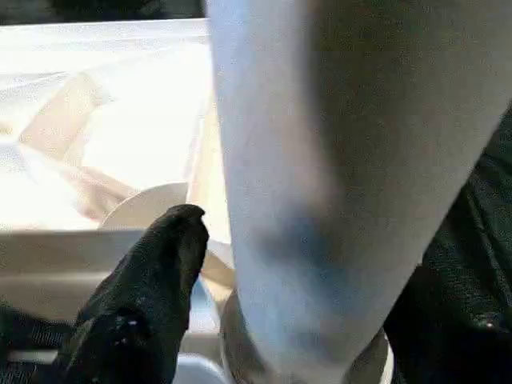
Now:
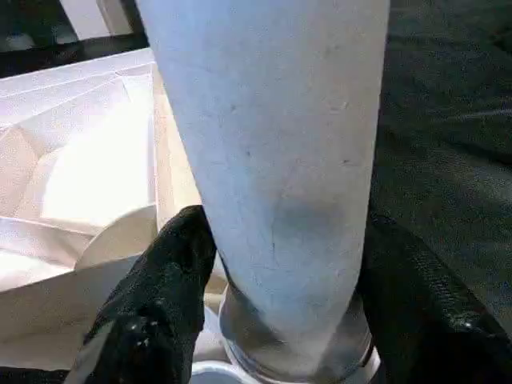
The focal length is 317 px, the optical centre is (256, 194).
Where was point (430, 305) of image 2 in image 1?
on the gripper
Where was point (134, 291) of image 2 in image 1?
on the gripper
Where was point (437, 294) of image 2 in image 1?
on the gripper
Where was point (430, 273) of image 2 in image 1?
on the gripper
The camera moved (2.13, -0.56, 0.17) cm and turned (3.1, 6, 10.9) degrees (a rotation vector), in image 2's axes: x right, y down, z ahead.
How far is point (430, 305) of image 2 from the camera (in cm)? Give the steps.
Same point in image 1: it moves with the camera, so can't triangulate
Estimated depth ≈ 6.2 cm
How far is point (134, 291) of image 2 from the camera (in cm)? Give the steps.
Same point in image 1: it moves with the camera, so can't triangulate
Estimated depth ≈ 6.5 cm
